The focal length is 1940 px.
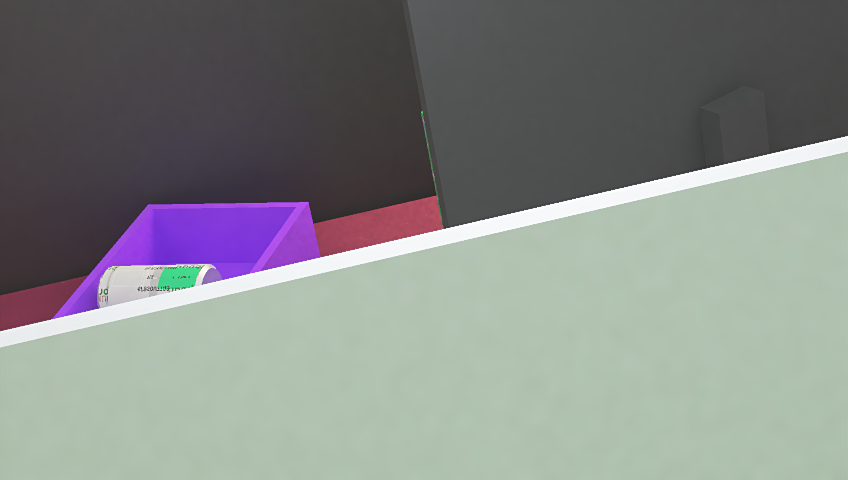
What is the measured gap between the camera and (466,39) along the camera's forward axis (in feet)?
5.119

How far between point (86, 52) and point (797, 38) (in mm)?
814

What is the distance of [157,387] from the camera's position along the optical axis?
1.177 metres

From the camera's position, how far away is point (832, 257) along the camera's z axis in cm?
121.6

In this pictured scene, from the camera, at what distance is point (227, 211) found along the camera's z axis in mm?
2199

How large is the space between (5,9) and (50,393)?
1048 mm

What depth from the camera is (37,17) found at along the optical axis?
2.138 meters

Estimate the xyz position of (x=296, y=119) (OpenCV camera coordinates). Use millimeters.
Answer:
(-147, -139, 2242)

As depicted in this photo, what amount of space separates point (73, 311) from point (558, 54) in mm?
687

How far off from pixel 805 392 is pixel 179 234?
1116 mm

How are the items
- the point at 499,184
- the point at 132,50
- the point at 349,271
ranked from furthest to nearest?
the point at 132,50 → the point at 499,184 → the point at 349,271

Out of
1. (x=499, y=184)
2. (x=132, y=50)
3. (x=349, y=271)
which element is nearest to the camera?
(x=349, y=271)

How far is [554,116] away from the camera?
1.640 metres

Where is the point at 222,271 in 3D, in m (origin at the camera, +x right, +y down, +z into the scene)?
(-0.231, 0.036, 2.219)

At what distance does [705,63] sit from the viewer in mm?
1727

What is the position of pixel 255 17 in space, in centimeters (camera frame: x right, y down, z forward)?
(-18.9, -25.0, 218.0)

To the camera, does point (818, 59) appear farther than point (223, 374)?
Yes

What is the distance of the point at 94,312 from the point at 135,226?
40.87 inches

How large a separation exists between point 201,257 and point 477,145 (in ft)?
2.350

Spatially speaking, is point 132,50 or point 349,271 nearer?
point 349,271

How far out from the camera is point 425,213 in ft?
7.440

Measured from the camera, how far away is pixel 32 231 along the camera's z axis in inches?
88.52
